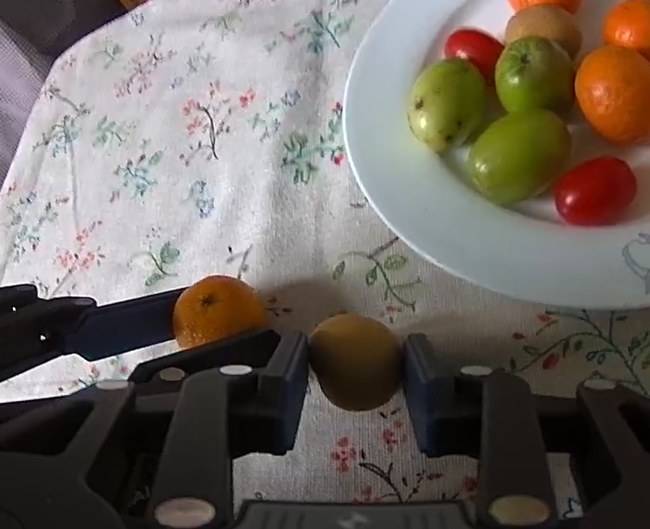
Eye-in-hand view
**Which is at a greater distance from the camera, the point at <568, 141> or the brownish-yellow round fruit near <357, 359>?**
point at <568, 141>

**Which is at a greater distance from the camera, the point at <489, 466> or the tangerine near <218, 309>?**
tangerine near <218, 309>

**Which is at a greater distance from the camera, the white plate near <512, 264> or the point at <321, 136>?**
point at <321, 136>

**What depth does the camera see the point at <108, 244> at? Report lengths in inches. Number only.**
11.1

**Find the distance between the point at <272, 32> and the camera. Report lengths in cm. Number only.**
29.7

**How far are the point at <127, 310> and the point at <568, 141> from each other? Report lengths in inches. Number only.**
6.3

